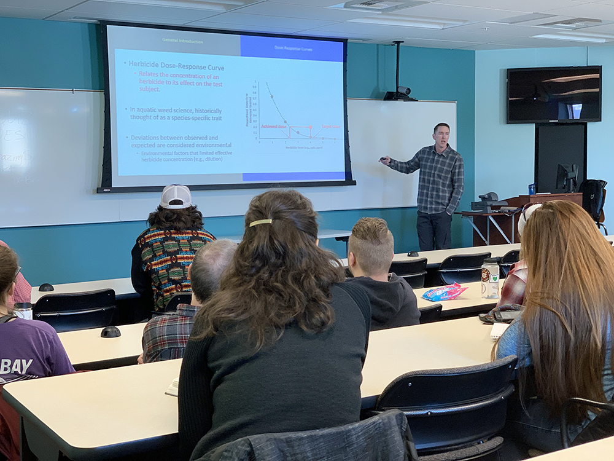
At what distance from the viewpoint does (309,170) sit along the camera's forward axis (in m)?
7.27

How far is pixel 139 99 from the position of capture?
6.26m

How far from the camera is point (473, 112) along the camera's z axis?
8.73 meters

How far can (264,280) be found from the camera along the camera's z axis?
1569 mm

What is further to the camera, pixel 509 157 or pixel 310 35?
pixel 509 157

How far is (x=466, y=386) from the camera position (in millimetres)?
1794

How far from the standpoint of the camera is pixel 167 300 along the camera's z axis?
361 centimetres

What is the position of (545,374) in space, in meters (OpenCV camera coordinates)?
(0.71, 0.43, 2.03)

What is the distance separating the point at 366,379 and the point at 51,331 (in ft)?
3.35

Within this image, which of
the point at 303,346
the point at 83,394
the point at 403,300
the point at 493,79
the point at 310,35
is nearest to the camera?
the point at 303,346

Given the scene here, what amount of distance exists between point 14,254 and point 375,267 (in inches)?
54.5

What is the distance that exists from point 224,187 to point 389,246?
415cm

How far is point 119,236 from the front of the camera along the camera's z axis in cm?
648

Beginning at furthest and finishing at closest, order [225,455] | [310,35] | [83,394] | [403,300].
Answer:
[310,35], [403,300], [83,394], [225,455]

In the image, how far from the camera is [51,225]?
612 centimetres

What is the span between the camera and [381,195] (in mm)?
7996

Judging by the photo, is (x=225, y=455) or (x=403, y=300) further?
(x=403, y=300)

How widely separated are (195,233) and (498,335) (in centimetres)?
191

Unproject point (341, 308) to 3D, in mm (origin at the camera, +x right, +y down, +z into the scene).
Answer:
(81, 186, 1615)

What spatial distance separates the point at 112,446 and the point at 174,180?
519 centimetres

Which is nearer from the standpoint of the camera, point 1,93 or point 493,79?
point 1,93

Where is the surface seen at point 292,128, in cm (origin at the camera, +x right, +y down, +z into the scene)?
(-15, -107, 714)

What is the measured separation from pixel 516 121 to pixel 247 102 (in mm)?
3763
